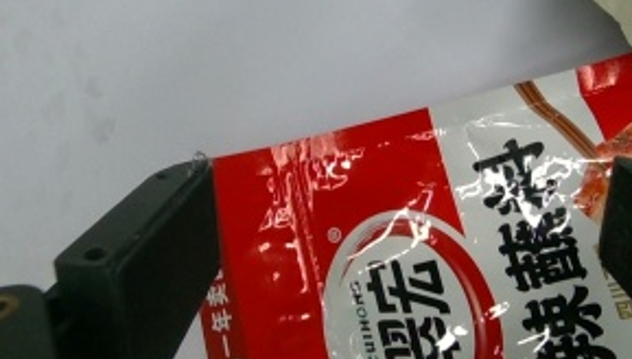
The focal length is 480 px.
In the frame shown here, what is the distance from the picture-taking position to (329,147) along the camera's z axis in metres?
0.19

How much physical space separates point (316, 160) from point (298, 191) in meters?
0.01

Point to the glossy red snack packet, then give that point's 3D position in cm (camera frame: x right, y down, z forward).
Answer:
(420, 296), at (3.9, 4.3, 17.5)

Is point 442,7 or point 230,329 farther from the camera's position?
point 442,7

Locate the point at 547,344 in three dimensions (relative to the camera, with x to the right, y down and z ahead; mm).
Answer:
(81, 58, 162)

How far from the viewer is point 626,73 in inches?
6.47

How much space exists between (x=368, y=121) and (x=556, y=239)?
8.7 cm

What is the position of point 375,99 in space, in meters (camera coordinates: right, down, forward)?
(0.026, -0.034, 0.201)

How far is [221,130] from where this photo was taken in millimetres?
214

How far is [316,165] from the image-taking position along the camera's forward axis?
0.19 metres

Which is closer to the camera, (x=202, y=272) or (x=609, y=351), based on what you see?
(x=202, y=272)

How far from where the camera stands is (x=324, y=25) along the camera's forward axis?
21.3 centimetres

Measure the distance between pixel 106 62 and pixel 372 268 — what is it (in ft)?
0.53

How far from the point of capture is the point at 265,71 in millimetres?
215

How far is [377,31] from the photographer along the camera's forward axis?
8.16 inches

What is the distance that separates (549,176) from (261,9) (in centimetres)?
14.7

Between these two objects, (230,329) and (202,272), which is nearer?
(202,272)

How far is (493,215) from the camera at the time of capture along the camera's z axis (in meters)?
0.17
